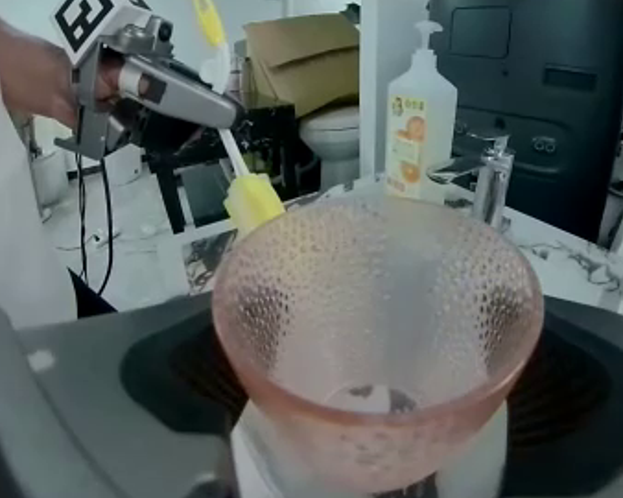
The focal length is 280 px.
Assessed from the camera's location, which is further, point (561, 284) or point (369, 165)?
point (369, 165)

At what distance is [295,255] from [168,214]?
3.204 feet

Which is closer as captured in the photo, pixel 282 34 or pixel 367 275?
pixel 367 275

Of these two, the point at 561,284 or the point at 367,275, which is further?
the point at 561,284

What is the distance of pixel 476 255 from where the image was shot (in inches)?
3.67

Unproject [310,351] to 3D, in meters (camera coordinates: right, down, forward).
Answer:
(-0.001, 0.044, 0.125)

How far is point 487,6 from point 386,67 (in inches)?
16.28

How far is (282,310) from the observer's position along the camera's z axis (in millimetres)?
115

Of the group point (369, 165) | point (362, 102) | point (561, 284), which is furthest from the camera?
point (369, 165)

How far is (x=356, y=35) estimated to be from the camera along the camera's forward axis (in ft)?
3.55

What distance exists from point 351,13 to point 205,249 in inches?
82.18

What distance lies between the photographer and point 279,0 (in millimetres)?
2607

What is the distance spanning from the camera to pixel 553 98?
389mm

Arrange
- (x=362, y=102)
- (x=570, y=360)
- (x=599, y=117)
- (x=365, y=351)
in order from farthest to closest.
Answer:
(x=362, y=102)
(x=599, y=117)
(x=365, y=351)
(x=570, y=360)

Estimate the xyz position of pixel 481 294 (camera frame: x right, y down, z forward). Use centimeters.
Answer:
(6.1, 2.0, 9.4)

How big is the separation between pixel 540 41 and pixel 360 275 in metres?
0.66

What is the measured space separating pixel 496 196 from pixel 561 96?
1.266 ft

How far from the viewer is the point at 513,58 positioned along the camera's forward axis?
405 mm

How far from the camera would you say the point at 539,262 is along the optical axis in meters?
0.31

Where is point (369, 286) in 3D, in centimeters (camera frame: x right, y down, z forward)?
(2.3, 1.6, 11.6)

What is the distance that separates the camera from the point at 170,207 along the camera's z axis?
3.091ft

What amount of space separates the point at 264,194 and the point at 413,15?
92.4 cm

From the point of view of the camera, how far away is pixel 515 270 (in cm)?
8.0
